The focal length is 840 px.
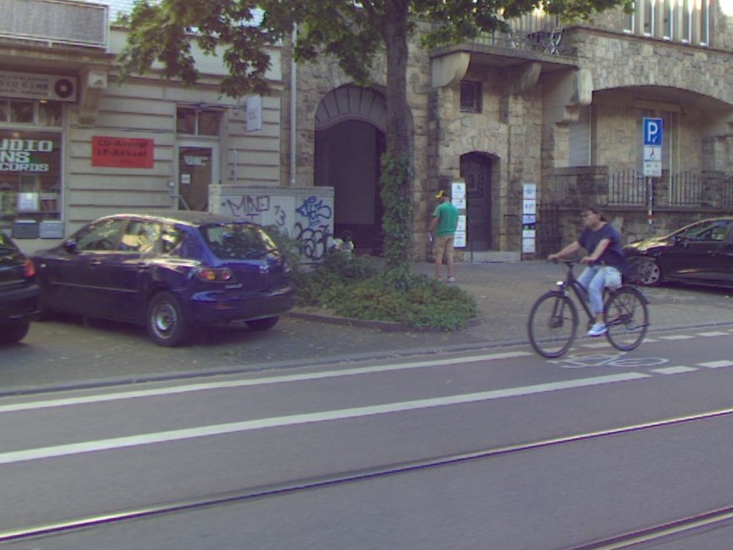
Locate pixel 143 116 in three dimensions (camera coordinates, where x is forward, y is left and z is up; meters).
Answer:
(16.74, 4.50, 3.07)

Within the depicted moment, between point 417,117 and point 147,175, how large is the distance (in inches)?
265

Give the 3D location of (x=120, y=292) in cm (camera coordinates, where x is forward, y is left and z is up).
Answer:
(991, 290, -19)

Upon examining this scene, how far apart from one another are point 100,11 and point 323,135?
10.4 meters

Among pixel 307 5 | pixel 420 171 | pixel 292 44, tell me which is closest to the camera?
pixel 307 5

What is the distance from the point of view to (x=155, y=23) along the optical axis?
12.3 meters

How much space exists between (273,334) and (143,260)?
1710mm

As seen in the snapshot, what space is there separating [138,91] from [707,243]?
11486mm

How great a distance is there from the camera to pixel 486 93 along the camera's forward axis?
2110cm

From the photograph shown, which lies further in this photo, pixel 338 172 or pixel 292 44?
pixel 338 172

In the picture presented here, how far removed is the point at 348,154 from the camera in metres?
23.6

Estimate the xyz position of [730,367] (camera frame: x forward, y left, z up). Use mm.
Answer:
(8086, -3487, -843)

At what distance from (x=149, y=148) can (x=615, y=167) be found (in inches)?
529

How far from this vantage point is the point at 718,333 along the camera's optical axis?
10329 mm

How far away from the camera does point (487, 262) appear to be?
18.6 meters

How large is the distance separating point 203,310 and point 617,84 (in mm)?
17580

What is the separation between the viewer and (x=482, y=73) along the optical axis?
2104 centimetres

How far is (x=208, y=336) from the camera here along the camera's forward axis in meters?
9.75

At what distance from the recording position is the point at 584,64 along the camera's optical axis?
20979mm

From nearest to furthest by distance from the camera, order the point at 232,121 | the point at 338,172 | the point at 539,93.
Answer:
the point at 232,121
the point at 539,93
the point at 338,172

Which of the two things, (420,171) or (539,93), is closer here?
(420,171)

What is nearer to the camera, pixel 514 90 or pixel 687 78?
pixel 514 90

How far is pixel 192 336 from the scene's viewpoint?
9752 mm
